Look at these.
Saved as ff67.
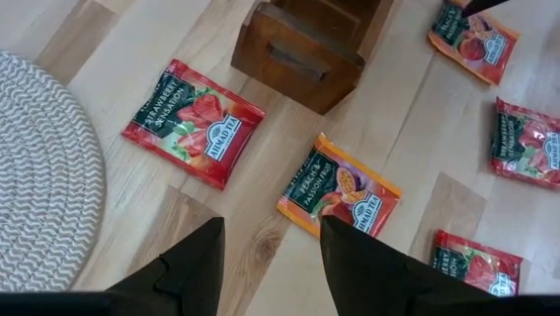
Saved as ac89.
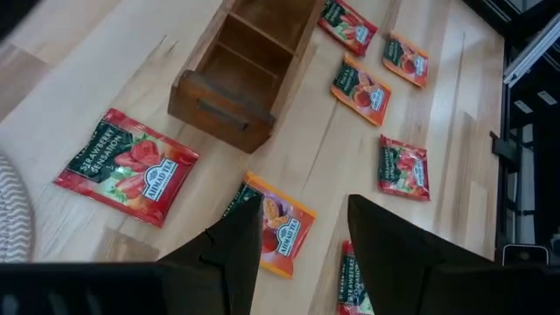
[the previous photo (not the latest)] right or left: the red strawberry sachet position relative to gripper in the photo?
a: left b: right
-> a
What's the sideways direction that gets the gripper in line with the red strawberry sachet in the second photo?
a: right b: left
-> b
